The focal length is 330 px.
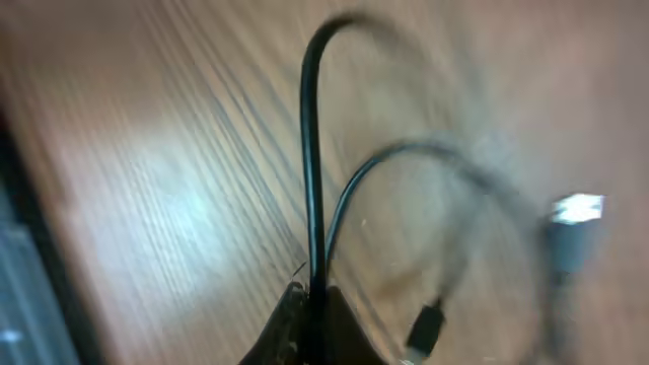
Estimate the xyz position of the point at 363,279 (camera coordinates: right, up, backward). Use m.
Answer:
(0.026, -0.060, -0.201)

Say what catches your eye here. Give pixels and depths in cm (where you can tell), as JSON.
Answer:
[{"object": "plug", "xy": [426, 326], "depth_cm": 19.9}, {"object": "black cable", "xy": [308, 152]}]

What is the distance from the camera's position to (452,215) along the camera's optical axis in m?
0.190

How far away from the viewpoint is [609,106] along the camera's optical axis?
0.173 m

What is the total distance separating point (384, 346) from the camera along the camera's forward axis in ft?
0.668

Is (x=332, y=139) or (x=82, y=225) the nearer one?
(x=332, y=139)

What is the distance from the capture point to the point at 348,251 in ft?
0.660

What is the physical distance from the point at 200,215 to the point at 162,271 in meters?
0.049

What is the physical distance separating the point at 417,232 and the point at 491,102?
8.4 cm

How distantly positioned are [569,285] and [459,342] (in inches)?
2.74

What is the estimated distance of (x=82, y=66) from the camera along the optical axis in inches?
8.49

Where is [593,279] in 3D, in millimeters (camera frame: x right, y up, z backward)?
(153, -55, -183)

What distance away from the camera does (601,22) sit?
17.0cm

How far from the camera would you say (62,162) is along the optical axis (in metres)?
0.225

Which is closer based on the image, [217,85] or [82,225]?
[217,85]

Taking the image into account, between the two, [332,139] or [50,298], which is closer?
[332,139]

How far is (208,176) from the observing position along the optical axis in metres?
0.210

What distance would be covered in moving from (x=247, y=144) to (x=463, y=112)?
0.420 ft
